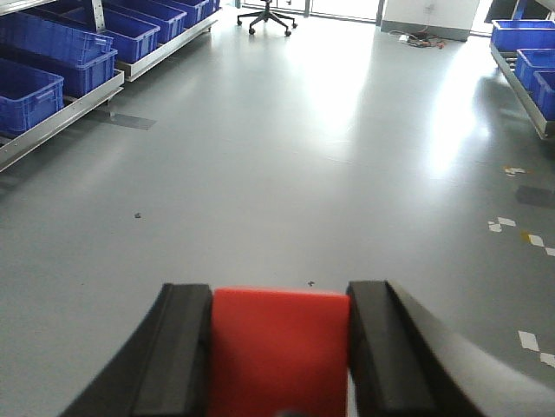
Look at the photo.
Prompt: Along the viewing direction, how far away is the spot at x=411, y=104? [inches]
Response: Its depth is about 116.7 inches.

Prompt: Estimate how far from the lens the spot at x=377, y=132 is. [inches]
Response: Approximately 100.6 inches.

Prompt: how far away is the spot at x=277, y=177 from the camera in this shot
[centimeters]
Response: About 205.2 centimeters.

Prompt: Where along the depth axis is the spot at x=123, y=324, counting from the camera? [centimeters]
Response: That's 130.3 centimeters.

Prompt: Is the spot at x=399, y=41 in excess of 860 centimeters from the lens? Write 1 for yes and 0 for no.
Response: 0

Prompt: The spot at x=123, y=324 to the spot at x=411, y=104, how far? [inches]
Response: ~94.1 inches

